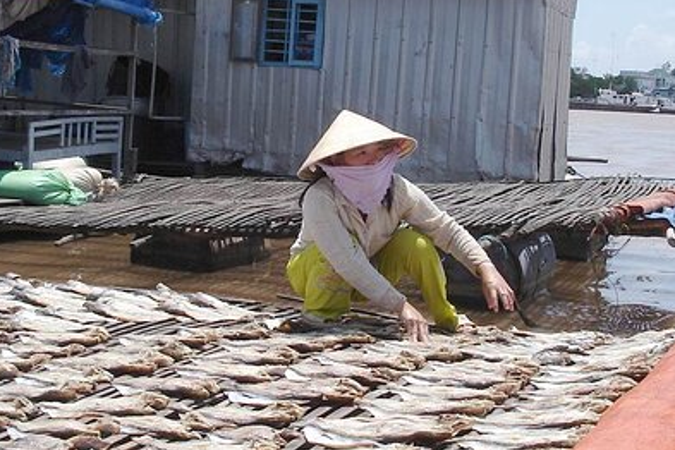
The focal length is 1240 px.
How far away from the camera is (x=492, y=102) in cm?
1509

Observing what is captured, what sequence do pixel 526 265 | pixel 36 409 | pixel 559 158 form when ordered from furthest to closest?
pixel 559 158 → pixel 526 265 → pixel 36 409

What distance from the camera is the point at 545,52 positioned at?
15.1 meters

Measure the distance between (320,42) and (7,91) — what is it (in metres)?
4.11

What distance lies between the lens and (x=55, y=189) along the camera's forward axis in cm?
1199

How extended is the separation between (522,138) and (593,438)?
11.5 meters

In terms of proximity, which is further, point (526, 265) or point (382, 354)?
point (526, 265)

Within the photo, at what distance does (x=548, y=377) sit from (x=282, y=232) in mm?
4912

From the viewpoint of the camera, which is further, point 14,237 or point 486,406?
point 14,237

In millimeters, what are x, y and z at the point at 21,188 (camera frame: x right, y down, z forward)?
(-3067, -359, 11848)

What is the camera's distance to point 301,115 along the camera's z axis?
1586 cm

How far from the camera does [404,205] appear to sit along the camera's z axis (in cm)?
607

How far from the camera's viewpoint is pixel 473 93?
15.2 meters

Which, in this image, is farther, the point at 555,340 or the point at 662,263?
the point at 662,263

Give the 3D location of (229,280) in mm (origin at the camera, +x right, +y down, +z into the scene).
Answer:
(-974, 503, 11091)

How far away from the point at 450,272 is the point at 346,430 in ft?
21.9

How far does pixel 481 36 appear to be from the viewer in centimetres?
1502

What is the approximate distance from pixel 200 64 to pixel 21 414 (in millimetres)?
12315

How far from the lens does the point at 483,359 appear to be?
5375 mm

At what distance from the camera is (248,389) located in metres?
4.66

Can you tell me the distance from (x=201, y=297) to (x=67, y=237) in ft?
21.3

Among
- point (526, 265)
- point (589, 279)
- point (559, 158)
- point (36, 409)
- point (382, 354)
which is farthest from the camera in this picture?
point (559, 158)

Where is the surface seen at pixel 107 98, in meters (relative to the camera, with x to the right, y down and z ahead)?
(-3.09, -1.70, 16.44)
